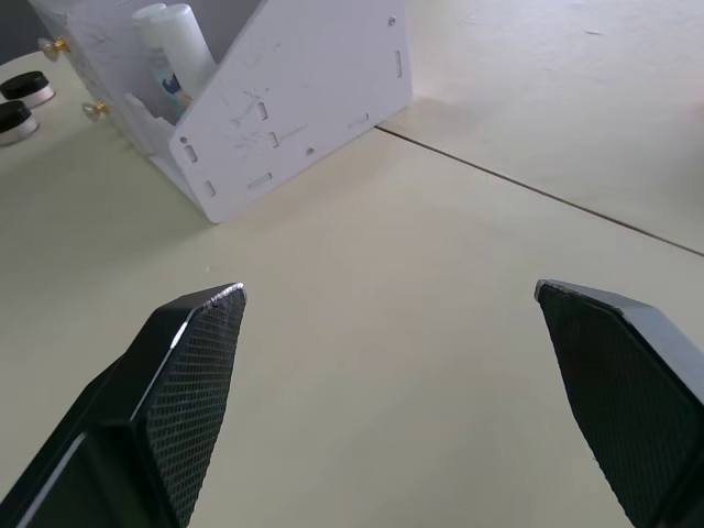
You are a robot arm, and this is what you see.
Input: quick q: the point at (638, 216) farther from cam than the point at (649, 70)? Answer yes or no.
Output: No.
Input: what depth is the point at (248, 177) at
Output: 28.6 cm.
Input: What's the length of the vector from the point at (248, 177) to the point at (663, 46)?
Output: 34.5 cm.
Input: Length of the straight line joining the point at (638, 216) and the point at (649, 70)?
Output: 16.8 cm.
